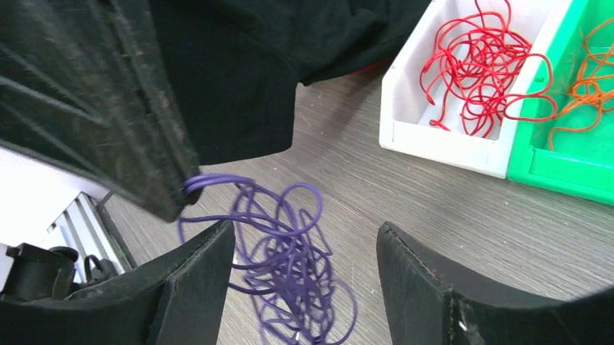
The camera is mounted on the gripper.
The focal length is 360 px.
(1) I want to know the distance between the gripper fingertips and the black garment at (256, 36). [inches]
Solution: approx. 9.2 inches
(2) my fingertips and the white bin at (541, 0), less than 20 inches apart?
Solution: yes
